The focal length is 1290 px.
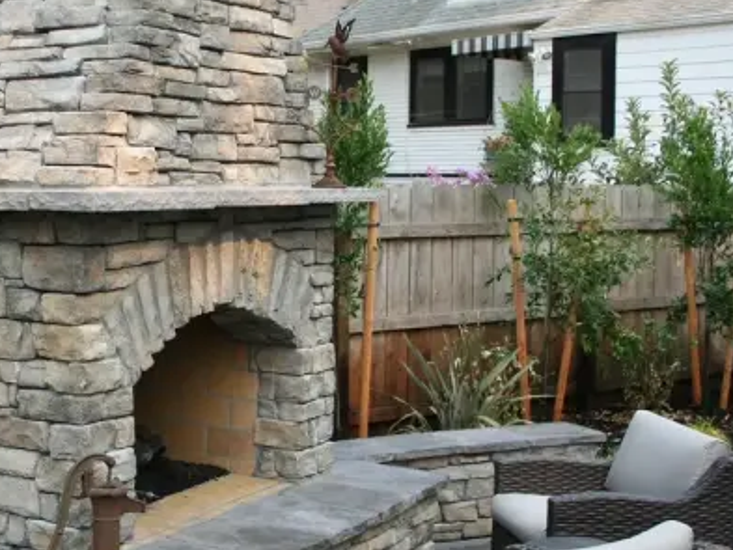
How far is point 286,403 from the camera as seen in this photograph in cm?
610

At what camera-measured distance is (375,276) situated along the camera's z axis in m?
8.42

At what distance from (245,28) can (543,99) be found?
10.3 meters

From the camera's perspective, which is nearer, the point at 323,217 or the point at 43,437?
the point at 43,437

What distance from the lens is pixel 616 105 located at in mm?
14815

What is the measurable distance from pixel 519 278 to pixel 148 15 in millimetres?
4576

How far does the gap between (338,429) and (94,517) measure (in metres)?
3.81

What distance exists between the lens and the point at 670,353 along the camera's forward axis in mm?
9944

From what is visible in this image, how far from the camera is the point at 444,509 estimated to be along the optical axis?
7.32m

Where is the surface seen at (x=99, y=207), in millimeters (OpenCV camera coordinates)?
(-924, -234, 4401)

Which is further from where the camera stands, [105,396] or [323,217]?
[323,217]

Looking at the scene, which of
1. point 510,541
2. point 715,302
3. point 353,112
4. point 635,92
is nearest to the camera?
point 510,541

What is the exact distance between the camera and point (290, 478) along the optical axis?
20.2 feet

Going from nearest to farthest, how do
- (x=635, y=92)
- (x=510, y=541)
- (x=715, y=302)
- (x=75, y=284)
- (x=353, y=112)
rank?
1. (x=75, y=284)
2. (x=510, y=541)
3. (x=353, y=112)
4. (x=715, y=302)
5. (x=635, y=92)

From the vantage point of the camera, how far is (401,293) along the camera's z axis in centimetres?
879

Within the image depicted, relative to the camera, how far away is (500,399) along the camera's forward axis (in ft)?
28.3

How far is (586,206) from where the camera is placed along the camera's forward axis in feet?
30.2

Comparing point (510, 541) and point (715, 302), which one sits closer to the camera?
point (510, 541)

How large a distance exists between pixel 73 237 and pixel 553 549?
2.23 m

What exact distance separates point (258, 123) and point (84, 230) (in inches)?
50.2

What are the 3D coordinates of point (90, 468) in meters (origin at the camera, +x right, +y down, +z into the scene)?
(-1.01, 0.71, 4.64)

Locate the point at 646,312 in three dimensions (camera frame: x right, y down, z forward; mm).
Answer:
(2195, 297, 10444)

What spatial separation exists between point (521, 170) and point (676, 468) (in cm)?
382
